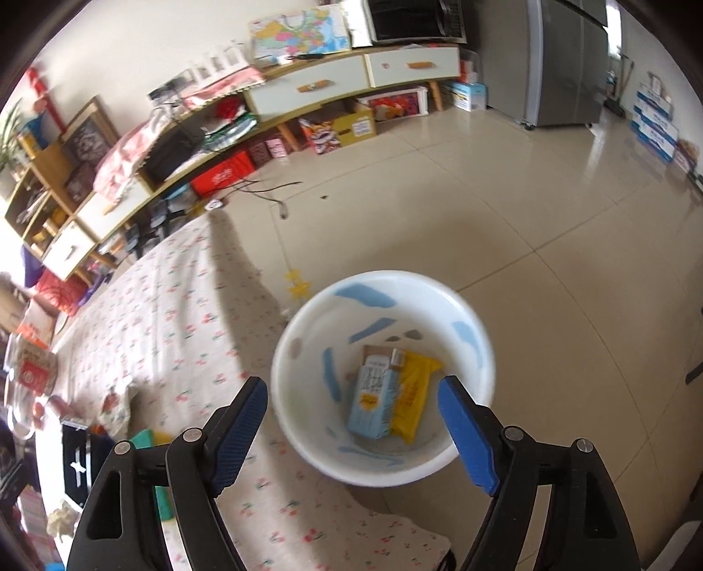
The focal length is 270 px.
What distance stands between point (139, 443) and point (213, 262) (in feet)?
0.767

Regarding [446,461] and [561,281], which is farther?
[561,281]

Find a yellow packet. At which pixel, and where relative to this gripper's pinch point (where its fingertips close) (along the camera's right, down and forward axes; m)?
(411,395), offset (0.074, 0.076, 0.204)

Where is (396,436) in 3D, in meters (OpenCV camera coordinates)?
(0.057, 0.166, 0.323)

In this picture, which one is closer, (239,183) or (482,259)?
(482,259)

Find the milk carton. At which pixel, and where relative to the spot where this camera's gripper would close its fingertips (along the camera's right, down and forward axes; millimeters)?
(371, 406), offset (22, 85, 192)

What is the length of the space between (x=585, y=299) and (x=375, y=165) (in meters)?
0.782

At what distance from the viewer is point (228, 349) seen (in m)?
0.239

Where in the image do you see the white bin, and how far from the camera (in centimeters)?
(477, 347), 20.4 centimeters

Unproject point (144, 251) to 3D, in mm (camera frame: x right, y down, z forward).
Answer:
(-948, -266, 943)

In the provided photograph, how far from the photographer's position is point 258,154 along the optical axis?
1000mm

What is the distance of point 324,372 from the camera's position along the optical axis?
31.0 centimetres

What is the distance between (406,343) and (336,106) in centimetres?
121.0

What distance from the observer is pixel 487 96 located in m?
0.951

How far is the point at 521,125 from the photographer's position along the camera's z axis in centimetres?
90.5

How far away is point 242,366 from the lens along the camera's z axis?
0.230 metres

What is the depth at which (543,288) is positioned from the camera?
52.2cm

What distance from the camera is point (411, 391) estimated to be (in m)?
0.336

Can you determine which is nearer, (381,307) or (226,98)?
(381,307)

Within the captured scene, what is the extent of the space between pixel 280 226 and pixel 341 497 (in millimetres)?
738
